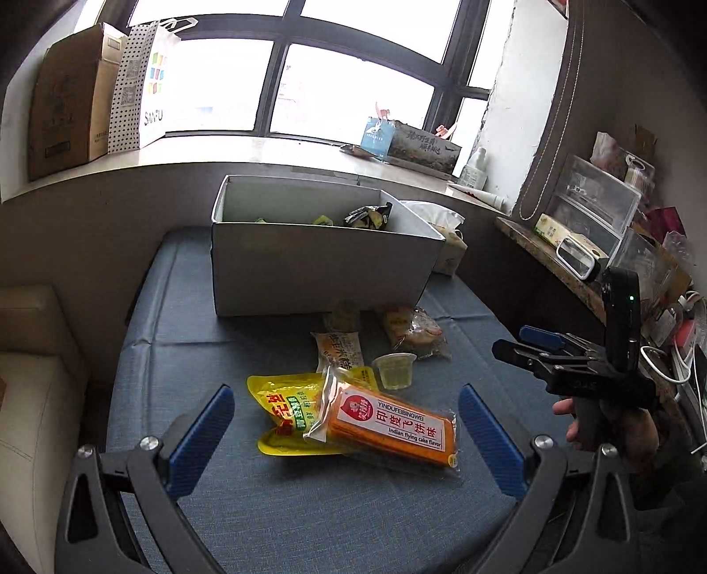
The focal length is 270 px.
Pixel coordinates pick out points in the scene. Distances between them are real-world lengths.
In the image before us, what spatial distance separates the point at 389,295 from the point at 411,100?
1068 millimetres

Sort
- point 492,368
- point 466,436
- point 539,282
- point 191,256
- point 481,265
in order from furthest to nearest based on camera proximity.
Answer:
point 539,282
point 481,265
point 191,256
point 492,368
point 466,436

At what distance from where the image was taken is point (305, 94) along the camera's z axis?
0.797 metres

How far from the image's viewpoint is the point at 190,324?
0.280 metres

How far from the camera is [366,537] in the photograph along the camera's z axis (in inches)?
6.14

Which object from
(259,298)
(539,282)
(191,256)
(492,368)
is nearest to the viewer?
(259,298)

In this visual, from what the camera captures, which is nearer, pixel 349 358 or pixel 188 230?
pixel 349 358

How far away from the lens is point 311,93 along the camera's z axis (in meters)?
0.802

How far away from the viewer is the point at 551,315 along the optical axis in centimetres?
107.3

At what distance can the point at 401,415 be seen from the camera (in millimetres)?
233

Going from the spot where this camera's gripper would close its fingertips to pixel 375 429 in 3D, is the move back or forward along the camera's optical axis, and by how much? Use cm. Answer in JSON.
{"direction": "forward", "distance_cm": 8.1}

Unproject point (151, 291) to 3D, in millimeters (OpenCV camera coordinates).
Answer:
(-269, -20, 301)

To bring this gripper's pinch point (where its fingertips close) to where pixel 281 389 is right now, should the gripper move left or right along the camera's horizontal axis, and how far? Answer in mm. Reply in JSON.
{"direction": "left", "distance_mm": 59}

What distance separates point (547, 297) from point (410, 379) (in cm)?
127.9

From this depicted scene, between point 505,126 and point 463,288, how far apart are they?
691 millimetres

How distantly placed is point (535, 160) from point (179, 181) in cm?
95.9

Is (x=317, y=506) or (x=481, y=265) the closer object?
(x=317, y=506)

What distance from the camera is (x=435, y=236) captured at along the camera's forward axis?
0.360 metres

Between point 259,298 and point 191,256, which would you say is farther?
point 191,256

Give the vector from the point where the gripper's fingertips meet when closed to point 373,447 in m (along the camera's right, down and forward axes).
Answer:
(0.021, 0.082, 0.072)

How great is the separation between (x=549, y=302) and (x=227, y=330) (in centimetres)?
141.5

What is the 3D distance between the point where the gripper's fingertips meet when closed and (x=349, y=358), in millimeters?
151

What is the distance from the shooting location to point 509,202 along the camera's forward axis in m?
0.736

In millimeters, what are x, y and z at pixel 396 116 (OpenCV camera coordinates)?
(209, -829, 962)

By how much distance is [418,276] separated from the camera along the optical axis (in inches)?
14.60

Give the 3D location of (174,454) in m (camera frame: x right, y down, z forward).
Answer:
(-0.052, 0.045, 0.061)

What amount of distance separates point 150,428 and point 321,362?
0.604 ft
